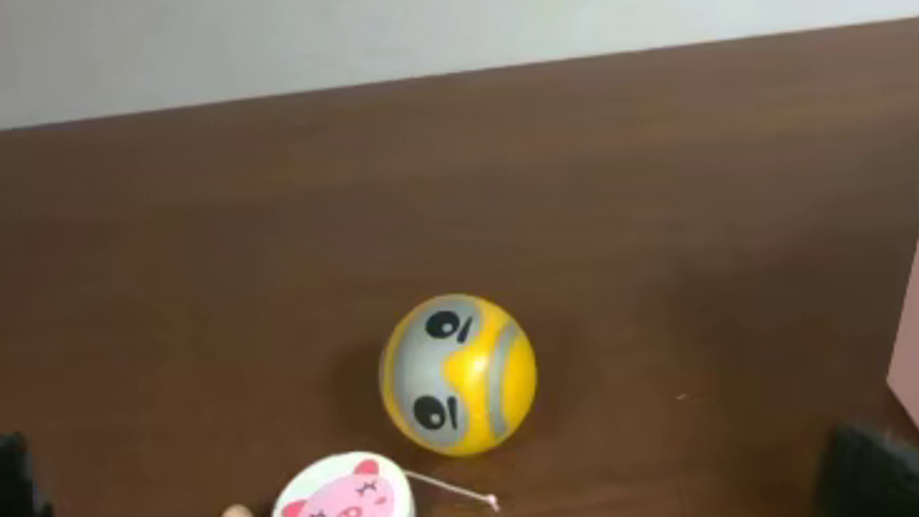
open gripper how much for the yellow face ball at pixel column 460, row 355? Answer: Around 55 mm, I'd say.
